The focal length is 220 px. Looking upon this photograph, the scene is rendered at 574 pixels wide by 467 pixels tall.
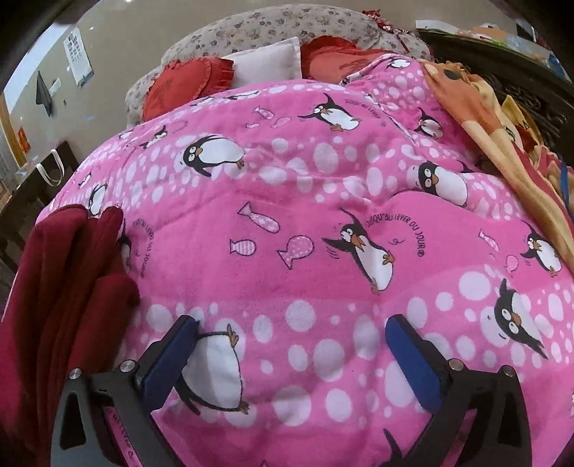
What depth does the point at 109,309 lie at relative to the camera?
0.297ft

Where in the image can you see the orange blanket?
[477, 119]

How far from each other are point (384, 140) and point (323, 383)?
6.70 inches

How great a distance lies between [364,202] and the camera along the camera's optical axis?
14.9 cm

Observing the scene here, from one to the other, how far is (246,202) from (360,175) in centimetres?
9.1

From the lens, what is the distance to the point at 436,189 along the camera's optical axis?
0.440 ft

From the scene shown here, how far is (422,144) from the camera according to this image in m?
0.218

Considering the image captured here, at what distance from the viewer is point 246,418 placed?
0.078 m

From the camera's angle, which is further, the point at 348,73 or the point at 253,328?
the point at 348,73

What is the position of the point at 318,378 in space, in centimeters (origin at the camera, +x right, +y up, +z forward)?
(1.4, -5.7, 9.2)

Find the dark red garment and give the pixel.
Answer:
(68, 280)

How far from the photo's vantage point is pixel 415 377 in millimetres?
69

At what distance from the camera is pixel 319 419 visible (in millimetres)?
81

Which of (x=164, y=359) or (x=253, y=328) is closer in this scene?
(x=164, y=359)

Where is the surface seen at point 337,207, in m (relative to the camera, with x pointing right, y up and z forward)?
(0.033, 0.033, 0.144)

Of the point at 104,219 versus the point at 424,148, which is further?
the point at 424,148

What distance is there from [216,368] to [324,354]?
0.051m

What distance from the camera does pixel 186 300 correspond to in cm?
10.7

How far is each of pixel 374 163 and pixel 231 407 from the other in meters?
0.180
